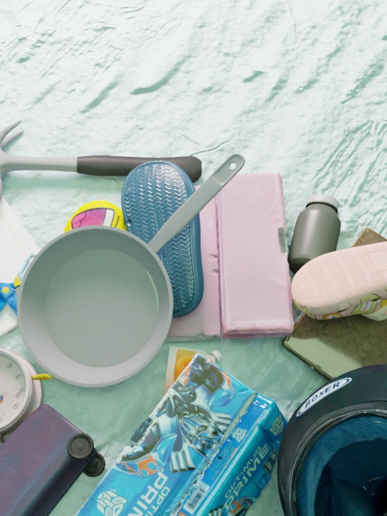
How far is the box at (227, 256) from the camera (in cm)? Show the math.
Endpoints: (238, 173), (238, 338)
True size ≈ 21.8 cm
Size in pixels = 338 - 173 = 165 px
Focal length ≈ 660 px
Distance = focal length * true size / size in pixels = 660 * 21.8 / 165 = 87.2 cm
